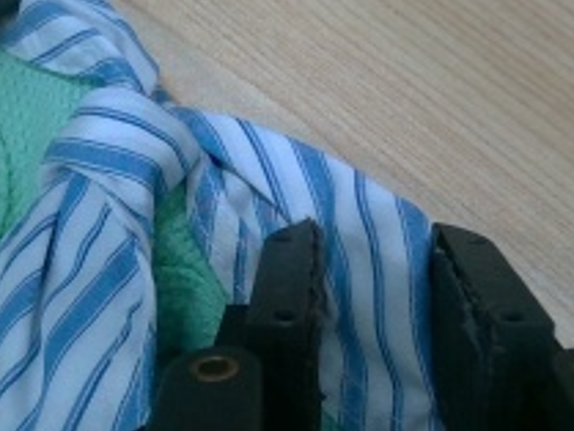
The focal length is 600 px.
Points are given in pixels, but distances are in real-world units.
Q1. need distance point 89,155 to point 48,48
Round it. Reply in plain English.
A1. Looks like 5 cm.

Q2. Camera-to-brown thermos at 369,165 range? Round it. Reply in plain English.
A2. I can't tell, because I don't see any brown thermos.

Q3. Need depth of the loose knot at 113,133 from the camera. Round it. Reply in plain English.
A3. About 9 cm.

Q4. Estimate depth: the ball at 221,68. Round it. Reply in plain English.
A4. I can't spot any ball.

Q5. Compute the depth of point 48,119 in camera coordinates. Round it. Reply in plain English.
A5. Around 12 cm.

